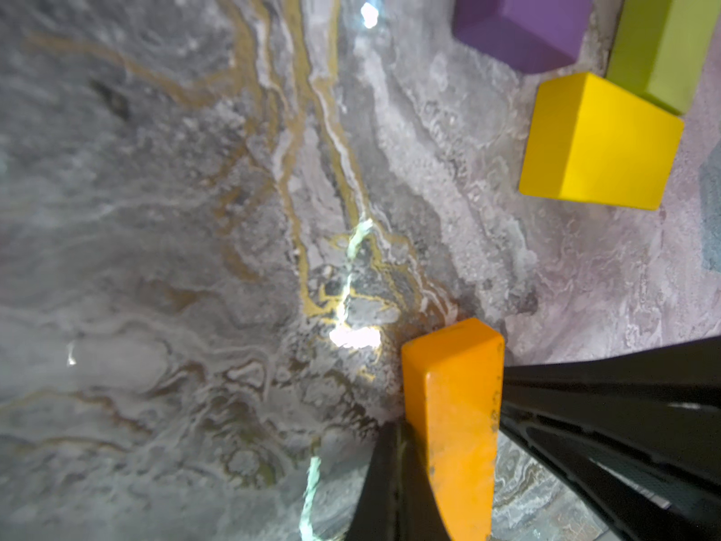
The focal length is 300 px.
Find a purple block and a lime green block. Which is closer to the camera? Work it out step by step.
Purple block: at (528, 33), depth: about 6.4 cm
Lime green block: at (659, 46), depth: about 8.8 cm
Comparison: 6.4 < 8.8
Answer: purple block
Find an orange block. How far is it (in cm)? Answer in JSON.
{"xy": [454, 421], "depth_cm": 8.7}
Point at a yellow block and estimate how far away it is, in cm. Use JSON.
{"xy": [599, 140], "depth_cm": 8.5}
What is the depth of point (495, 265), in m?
0.100
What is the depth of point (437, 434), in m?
0.085
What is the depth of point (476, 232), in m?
0.092
